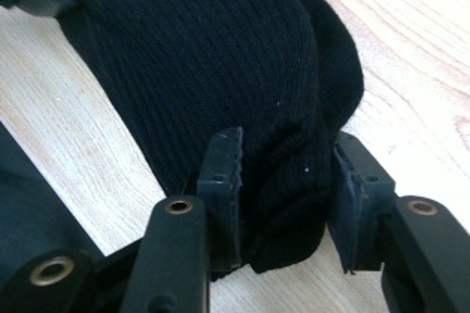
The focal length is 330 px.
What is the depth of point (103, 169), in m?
0.138
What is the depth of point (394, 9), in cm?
13.3
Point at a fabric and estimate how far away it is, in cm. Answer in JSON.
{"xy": [208, 39], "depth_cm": 10.5}
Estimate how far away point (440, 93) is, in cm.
12.5
